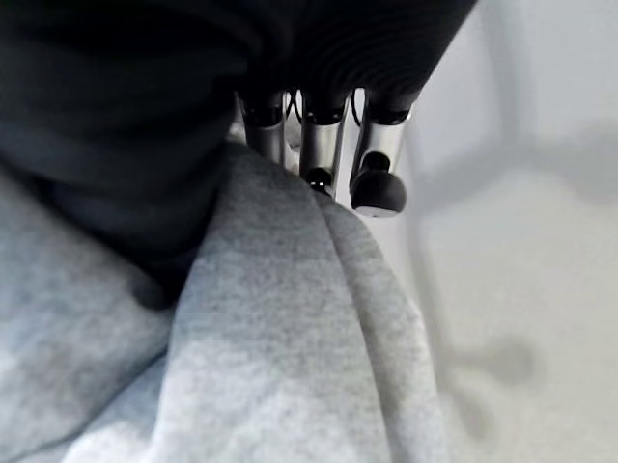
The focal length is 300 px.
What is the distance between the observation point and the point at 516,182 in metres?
0.347

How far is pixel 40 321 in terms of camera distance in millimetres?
71

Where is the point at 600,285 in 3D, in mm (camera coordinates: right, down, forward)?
(307, 40, 304)

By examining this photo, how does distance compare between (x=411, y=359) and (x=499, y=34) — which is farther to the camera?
(x=499, y=34)

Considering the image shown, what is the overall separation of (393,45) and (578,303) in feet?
1.257

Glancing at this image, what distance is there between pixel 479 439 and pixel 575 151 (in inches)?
15.06

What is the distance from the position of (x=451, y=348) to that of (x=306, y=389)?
447 mm

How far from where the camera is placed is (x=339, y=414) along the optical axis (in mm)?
65

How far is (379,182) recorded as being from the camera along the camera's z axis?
12.8cm

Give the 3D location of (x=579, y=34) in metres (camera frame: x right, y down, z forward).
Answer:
(0.276, -0.205, 0.287)

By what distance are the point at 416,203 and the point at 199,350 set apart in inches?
17.14

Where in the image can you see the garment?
(271, 338)

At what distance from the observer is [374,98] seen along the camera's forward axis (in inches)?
4.06

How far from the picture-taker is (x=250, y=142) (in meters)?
0.130

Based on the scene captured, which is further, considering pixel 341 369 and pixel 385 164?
pixel 385 164

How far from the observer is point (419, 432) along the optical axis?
0.077 metres

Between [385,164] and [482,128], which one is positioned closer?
[385,164]

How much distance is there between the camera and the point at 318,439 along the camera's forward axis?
0.205ft
